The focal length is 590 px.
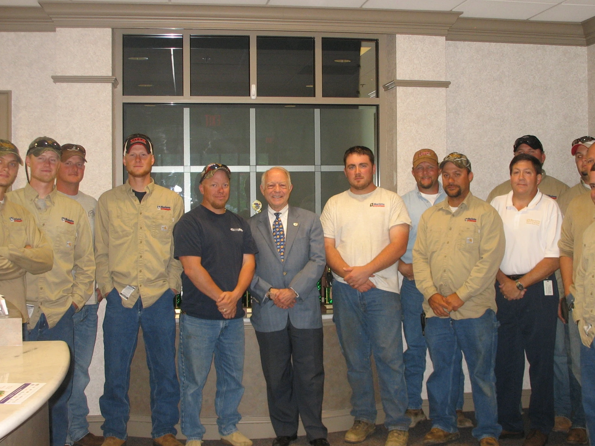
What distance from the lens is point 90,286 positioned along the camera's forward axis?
3.63 m

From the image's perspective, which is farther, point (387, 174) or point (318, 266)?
point (387, 174)

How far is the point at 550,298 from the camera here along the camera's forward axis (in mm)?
3676

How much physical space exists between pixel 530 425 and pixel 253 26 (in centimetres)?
357

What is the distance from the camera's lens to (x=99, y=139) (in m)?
4.49

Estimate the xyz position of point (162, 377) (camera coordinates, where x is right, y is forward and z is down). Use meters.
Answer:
(-0.86, 3.76, 0.98)

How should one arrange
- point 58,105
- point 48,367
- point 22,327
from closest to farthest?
point 48,367, point 22,327, point 58,105

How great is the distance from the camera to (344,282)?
3.81 m

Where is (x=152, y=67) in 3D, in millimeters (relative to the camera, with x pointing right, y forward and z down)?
(-1233, 4998, -1325)

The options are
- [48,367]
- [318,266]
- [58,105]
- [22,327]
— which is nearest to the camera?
[48,367]

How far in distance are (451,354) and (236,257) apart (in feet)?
4.90

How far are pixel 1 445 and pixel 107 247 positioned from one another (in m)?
2.05

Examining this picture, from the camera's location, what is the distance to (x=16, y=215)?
315 cm

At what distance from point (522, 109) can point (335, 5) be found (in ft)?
6.16

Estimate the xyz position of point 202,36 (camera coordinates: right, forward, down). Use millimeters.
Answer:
(-785, 4839, -1549)

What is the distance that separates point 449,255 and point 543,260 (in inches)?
23.5

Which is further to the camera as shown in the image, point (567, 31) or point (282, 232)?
point (567, 31)

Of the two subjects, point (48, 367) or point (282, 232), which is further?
point (282, 232)

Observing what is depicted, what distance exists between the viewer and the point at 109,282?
12.1ft

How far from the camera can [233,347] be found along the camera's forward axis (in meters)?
3.72

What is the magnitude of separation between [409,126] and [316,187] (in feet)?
3.39

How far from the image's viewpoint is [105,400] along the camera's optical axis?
377 cm

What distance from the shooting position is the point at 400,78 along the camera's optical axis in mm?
4782
